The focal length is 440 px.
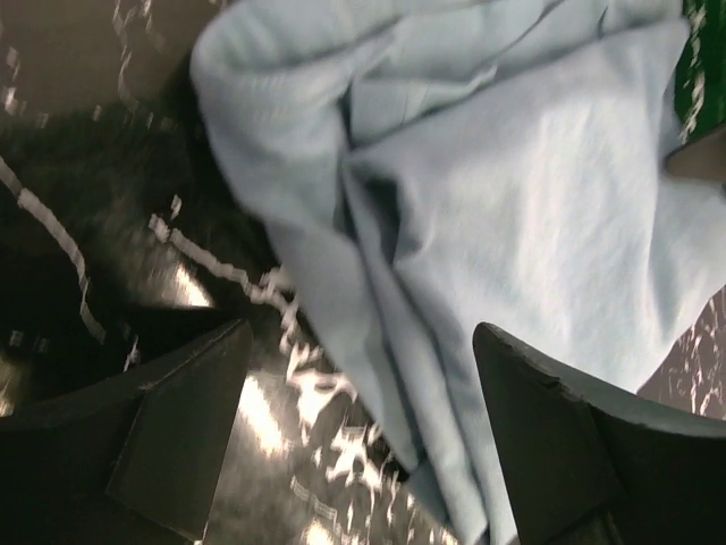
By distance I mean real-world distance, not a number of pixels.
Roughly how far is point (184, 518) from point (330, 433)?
0.09 m

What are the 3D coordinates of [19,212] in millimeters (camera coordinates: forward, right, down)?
(115, -91, -17)

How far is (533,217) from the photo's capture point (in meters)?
0.17

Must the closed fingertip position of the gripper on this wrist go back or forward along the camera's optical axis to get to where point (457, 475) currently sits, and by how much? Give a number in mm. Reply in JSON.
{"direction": "forward", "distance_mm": 24}

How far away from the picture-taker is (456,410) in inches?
6.68

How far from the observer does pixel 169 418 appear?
3.58 inches

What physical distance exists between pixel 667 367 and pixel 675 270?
17.1 centimetres

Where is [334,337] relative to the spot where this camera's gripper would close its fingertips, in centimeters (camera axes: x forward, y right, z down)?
(1.6, -1.0, 0.3)

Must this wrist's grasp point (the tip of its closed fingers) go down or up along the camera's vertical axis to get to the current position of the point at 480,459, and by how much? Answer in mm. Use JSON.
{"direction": "down", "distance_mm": 52}

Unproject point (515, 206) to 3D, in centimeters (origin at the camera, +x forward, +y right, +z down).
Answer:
(15.7, 5.4, -2.5)

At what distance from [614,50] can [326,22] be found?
14.3cm

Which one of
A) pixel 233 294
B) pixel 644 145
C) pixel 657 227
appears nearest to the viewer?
pixel 233 294

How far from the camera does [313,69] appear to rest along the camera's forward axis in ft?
0.42

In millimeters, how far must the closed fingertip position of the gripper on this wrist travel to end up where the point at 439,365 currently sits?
36

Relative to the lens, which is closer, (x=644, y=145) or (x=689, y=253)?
(x=644, y=145)

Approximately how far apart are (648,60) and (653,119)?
0.03m

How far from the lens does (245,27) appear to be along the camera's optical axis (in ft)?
0.42

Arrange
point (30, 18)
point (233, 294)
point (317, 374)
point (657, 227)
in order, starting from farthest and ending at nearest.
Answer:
1. point (657, 227)
2. point (317, 374)
3. point (233, 294)
4. point (30, 18)

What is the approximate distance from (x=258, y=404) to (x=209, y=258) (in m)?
0.06

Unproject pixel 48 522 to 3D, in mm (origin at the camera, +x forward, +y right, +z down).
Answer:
(61, -44, 34)

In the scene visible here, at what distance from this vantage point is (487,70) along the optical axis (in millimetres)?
165

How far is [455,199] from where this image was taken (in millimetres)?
138

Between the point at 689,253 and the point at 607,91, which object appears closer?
the point at 607,91

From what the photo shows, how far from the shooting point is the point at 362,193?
0.468 feet

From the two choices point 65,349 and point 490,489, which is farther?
point 490,489

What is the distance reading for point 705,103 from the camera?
335 millimetres

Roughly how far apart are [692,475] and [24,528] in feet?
0.28
